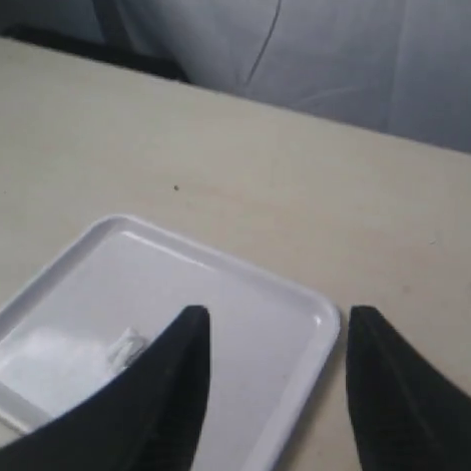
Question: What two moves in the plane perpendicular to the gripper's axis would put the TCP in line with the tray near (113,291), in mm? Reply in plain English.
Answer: To line the gripper up with the tray near (113,291) in its own frame, it should move 143 mm left and 146 mm down.

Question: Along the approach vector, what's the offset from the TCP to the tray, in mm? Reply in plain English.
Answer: For the fingertips to be even with the tray, the arm must advance 281 mm.

